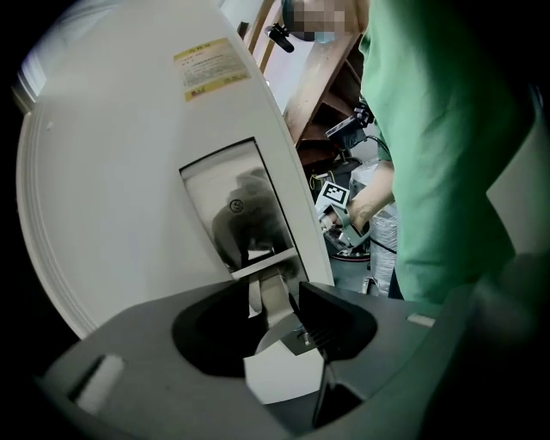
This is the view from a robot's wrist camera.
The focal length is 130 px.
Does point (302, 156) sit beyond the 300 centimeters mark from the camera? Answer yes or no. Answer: no
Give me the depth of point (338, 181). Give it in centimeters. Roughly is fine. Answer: 104 centimeters
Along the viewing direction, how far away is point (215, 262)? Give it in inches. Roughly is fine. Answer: 4 inches
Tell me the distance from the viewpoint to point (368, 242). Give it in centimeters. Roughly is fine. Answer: 114 centimeters
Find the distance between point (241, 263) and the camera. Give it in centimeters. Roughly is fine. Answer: 9 centimeters
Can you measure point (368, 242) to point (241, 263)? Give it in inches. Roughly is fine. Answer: 57 inches
